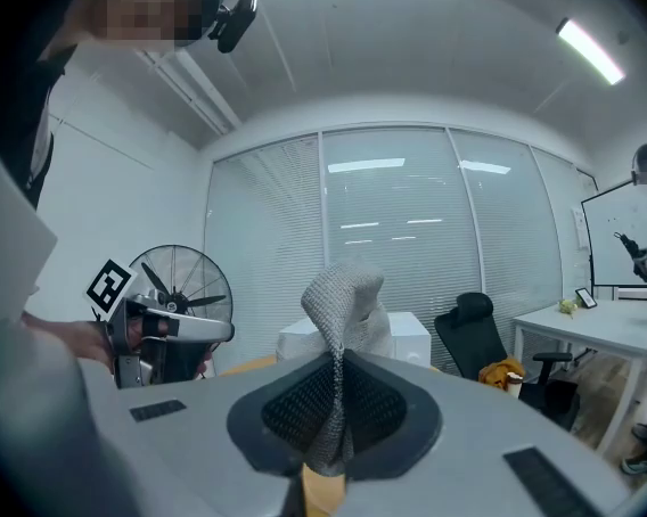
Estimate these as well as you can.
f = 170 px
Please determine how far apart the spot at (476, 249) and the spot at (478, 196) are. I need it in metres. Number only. 0.423
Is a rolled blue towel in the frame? No.
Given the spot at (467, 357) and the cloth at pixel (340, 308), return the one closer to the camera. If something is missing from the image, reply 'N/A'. cloth at pixel (340, 308)
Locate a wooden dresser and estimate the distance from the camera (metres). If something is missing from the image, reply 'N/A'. N/A
